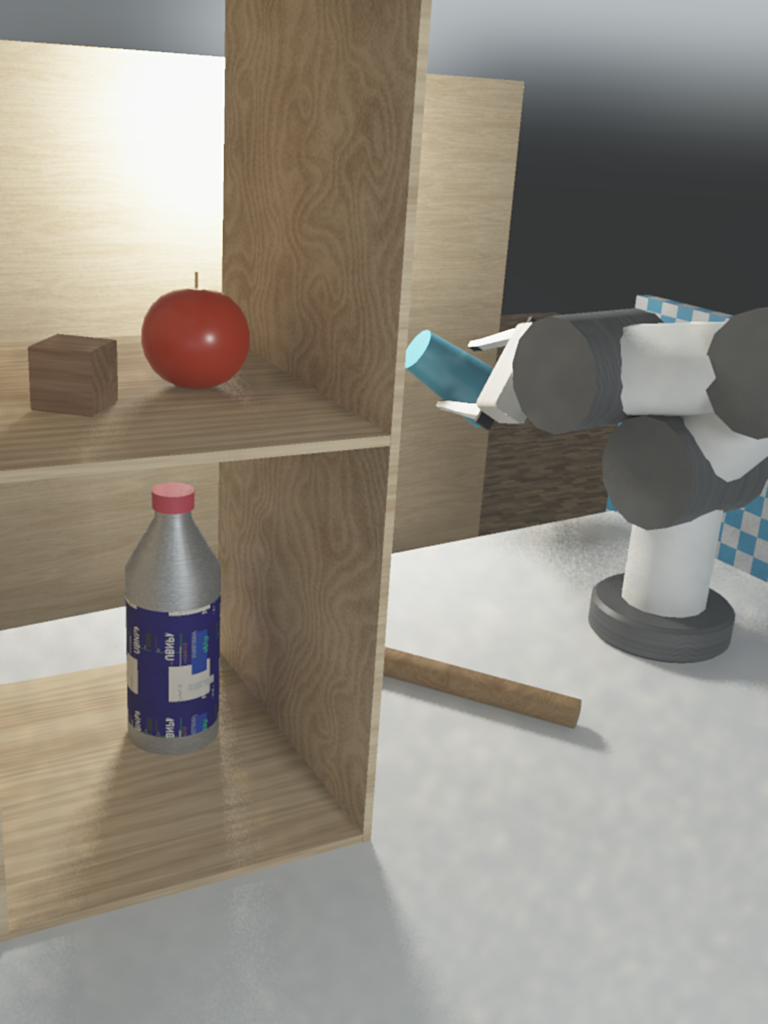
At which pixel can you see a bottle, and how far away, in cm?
(173,630), 79.7 cm

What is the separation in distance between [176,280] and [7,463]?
2.501ft

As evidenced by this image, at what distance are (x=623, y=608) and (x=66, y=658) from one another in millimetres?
509

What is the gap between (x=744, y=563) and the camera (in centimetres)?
125.1

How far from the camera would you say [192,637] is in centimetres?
80.4

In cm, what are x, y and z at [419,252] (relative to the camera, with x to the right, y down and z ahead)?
(4.6, -33.8, 146.4)

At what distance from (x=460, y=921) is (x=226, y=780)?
0.20 m

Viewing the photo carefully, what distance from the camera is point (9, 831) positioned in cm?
73.9

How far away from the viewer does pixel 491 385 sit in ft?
3.74

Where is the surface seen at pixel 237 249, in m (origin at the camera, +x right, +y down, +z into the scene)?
(-0.110, -0.197, 0.844)

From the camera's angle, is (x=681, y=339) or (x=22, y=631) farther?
(x=22, y=631)

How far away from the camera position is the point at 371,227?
65.2cm

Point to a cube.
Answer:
(73, 374)

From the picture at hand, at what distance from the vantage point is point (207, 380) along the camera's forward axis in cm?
71.0

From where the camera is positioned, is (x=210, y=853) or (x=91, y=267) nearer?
(x=210, y=853)

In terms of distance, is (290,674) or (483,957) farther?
(290,674)

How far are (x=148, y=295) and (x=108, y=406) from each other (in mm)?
636

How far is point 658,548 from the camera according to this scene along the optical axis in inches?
40.56

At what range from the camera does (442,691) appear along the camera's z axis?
951 millimetres
